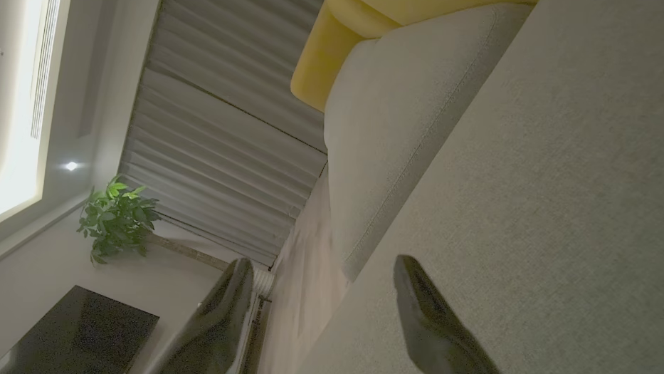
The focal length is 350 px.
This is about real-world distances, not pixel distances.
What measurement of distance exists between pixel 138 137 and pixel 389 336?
13.841 feet

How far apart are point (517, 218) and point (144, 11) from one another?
4.03m

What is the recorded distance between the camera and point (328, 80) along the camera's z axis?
2.85 metres

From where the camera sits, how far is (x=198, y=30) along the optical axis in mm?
3564

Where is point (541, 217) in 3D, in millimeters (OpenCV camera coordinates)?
(128, 19, 217)

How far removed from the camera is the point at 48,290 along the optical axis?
8.523 feet

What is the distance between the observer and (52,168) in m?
3.25

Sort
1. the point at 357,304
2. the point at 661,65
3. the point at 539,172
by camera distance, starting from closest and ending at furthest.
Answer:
the point at 661,65 → the point at 539,172 → the point at 357,304

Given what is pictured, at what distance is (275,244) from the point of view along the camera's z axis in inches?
169.09

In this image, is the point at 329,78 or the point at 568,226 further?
the point at 329,78

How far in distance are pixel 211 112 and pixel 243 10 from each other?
3.330 ft

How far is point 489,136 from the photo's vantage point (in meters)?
0.32

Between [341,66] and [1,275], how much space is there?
310.0 cm

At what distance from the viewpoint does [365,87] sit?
3.987 ft

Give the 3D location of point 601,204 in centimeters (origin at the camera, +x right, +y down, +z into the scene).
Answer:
(14.0, 0.9, 18.6)

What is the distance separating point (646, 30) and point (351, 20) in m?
2.00

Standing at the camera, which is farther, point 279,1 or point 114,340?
point 279,1

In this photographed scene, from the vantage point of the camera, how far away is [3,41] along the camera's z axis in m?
2.33

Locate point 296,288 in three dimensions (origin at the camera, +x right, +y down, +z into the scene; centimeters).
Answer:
(-26.4, 74.8, 252.2)

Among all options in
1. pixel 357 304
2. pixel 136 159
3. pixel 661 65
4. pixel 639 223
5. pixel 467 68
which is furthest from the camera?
pixel 136 159

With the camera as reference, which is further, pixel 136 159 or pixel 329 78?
pixel 136 159

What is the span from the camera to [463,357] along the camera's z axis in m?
0.07

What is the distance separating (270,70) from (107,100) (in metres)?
1.70
